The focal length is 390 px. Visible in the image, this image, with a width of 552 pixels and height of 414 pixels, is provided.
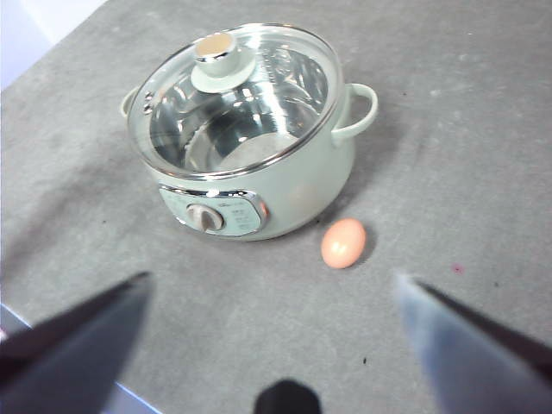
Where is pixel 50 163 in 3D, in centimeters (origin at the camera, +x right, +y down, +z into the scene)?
(-38.1, -7.0, 64.1)

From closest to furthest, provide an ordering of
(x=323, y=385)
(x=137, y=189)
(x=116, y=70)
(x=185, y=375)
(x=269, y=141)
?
(x=323, y=385), (x=185, y=375), (x=269, y=141), (x=137, y=189), (x=116, y=70)

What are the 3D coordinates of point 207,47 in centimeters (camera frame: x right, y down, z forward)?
(-7.3, -15.3, 37.7)

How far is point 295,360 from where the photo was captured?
0.383 meters

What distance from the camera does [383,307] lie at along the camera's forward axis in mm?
393

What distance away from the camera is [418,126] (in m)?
0.513

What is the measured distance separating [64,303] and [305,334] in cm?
30.5

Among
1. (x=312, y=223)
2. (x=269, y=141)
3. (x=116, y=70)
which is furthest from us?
(x=116, y=70)

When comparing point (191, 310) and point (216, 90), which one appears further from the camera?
point (191, 310)

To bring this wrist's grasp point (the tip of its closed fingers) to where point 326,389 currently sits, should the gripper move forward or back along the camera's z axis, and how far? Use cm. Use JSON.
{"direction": "forward", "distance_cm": 22.9}

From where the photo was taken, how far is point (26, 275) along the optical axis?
0.519 metres

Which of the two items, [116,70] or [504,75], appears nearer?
[504,75]

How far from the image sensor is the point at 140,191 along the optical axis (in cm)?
56.1

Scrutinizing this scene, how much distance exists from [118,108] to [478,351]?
711 mm

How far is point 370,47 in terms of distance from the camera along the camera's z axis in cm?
62.7

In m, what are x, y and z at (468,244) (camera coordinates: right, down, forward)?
(0.194, 0.040, 0.409)

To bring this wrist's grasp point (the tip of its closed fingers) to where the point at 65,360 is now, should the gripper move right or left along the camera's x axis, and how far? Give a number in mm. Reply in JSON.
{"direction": "left", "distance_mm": 46}

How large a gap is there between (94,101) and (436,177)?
1.982 feet

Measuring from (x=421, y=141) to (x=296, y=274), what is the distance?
0.235m

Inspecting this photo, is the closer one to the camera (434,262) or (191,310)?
(434,262)

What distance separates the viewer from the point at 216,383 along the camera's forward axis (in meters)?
0.388

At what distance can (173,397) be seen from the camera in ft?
1.276

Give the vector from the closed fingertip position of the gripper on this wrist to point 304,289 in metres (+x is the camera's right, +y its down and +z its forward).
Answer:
(0.024, 0.065, 0.288)

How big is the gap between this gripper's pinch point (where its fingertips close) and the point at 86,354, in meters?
0.063

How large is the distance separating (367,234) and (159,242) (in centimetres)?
26.4

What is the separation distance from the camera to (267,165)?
35.7 centimetres

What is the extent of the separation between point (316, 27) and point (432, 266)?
48.7 cm
